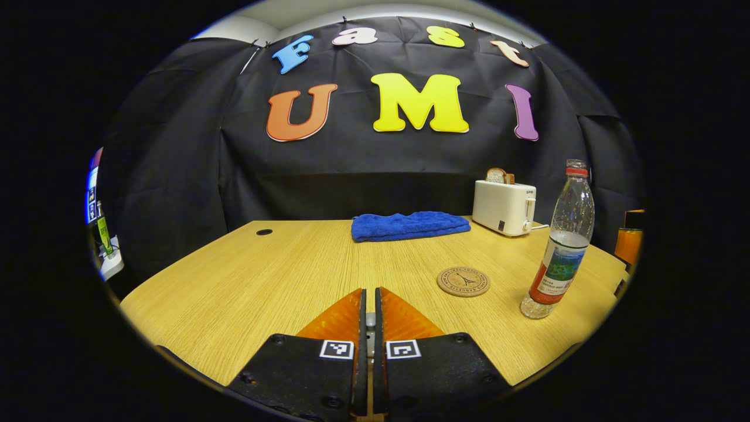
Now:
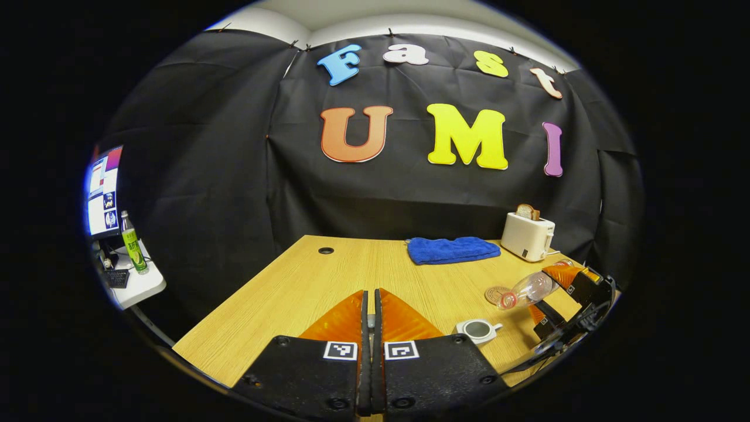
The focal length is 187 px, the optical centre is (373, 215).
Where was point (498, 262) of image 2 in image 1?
[467, 238]
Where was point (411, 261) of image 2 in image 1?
[351, 239]
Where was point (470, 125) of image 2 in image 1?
[419, 90]
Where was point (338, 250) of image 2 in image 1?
[277, 231]
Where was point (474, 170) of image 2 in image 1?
[429, 135]
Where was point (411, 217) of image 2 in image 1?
[359, 192]
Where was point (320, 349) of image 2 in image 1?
on the gripper
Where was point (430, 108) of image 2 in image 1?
[374, 78]
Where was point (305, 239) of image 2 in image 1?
[251, 224]
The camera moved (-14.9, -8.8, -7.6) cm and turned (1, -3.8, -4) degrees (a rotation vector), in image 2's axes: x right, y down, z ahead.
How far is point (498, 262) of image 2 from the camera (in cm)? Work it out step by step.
Same point in image 1: (467, 238)
Lens distortion: too large to triangulate
Depth ≈ 51.3 cm
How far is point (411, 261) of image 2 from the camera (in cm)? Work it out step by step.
Same point in image 1: (351, 239)
Lens distortion: too large to triangulate
Depth ≈ 56.2 cm
